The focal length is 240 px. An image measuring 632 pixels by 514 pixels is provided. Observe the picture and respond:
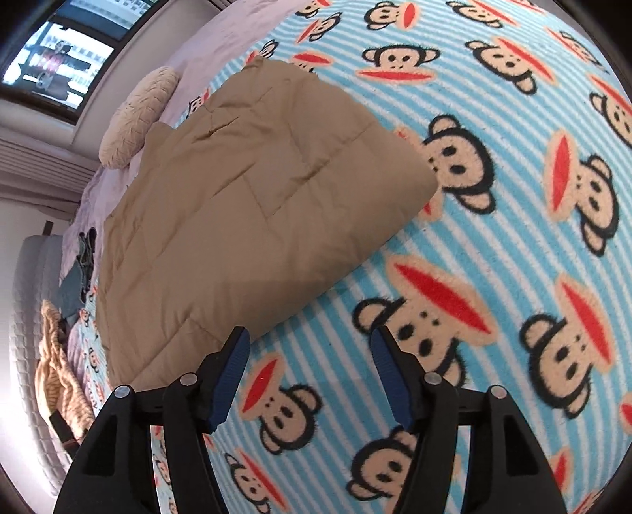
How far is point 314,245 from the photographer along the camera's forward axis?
140 mm

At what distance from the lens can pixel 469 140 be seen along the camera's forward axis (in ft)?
0.394

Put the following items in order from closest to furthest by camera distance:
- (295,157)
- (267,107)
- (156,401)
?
(156,401) < (295,157) < (267,107)

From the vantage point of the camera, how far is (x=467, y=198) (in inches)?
4.78

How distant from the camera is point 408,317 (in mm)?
135

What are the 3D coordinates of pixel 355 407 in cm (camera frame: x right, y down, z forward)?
(3.2, 9.3, 14.4)

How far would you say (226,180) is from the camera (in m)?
0.184

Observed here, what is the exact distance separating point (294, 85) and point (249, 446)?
337 millimetres

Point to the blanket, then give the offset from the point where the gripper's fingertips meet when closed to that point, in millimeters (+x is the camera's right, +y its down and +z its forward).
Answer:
[493,237], offset (106, -56, -18)

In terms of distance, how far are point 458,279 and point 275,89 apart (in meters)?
0.215

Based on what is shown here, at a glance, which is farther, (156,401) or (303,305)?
(303,305)

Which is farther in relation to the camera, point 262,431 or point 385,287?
point 262,431

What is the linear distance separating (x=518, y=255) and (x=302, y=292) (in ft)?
0.434

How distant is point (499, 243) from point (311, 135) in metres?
0.141

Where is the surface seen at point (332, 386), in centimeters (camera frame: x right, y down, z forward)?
(1.6, 8.1, 15.5)

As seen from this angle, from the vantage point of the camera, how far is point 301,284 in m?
0.141

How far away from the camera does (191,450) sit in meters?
0.044

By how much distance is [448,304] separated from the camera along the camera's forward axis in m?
0.123
